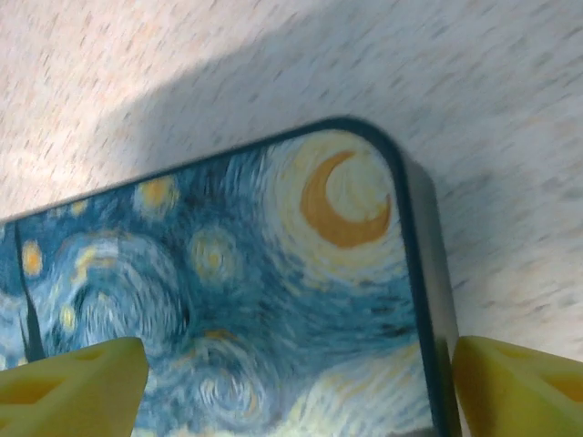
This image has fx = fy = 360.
Input: How much higher or lower than the tool line is the box located at (273, 300), as seen by the wrist camera? [cm] Format: JSON Positive means down.
Output: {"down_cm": -1.5}
Input: My fingers vs the box located at (273, 300): how far apart, left to right? [cm] Format: JSON Count right as positive.
Output: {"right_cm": -0.6}
